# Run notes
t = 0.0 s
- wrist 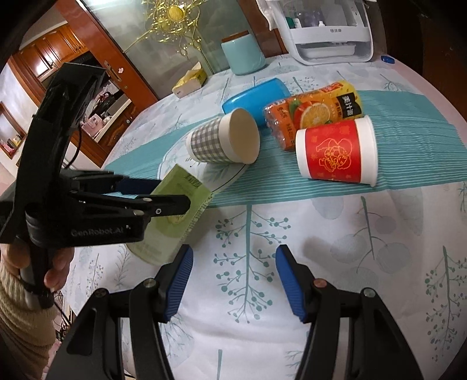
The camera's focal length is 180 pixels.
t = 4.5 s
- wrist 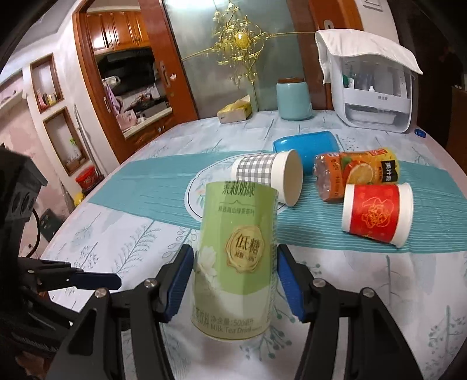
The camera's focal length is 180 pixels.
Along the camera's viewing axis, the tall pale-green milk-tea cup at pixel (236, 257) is 9.4 centimeters out.
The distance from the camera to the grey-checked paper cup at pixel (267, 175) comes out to 20.9 centimeters.
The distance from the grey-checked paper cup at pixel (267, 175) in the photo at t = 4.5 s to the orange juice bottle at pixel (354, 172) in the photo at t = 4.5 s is 11.2 centimeters.
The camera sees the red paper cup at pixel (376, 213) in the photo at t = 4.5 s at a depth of 13.1 centimeters.
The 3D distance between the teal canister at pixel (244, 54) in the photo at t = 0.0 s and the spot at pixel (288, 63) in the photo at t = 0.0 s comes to 13.4 centimeters.
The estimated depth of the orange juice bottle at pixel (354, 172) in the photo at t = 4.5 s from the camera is 18.0 centimeters.
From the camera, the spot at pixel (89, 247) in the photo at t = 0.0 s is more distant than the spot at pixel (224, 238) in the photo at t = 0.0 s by 12.1 centimeters.
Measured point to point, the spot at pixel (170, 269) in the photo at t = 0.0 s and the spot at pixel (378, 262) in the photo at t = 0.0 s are 16.9 centimeters apart.
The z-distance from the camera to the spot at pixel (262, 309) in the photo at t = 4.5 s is 9.4 centimeters.
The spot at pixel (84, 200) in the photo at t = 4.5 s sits 44.5 centimeters from the camera.
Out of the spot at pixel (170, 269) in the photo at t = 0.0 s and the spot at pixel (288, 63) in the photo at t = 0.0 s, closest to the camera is the spot at pixel (170, 269) in the photo at t = 0.0 s.
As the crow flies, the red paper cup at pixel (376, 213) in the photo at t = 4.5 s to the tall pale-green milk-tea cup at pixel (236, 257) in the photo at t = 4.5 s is 14.1 centimeters.
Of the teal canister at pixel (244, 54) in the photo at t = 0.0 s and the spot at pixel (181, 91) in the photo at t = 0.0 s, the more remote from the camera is the spot at pixel (181, 91) in the photo at t = 0.0 s.
